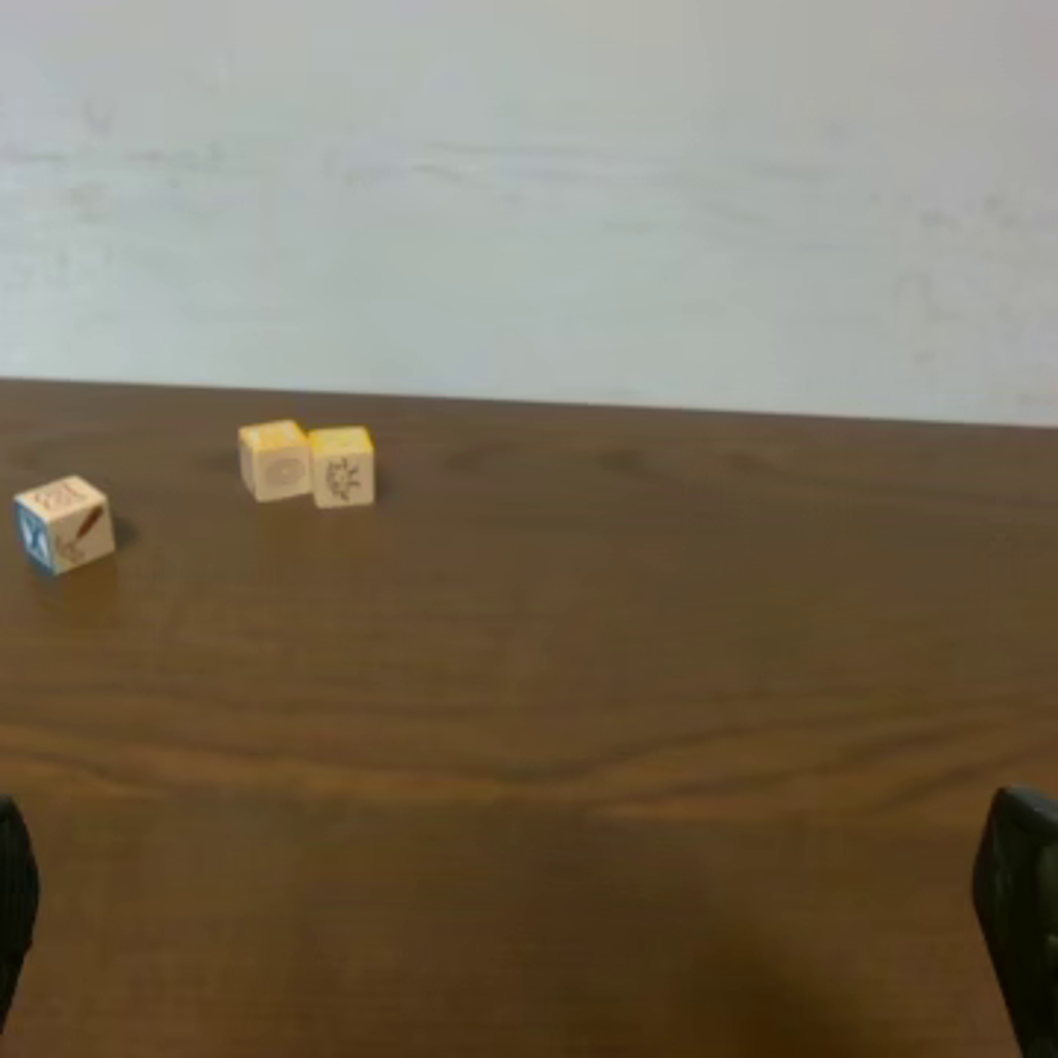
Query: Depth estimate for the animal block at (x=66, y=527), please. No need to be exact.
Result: It's 412 mm away.
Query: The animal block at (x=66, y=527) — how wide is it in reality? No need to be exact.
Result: I'd put it at 39 mm.
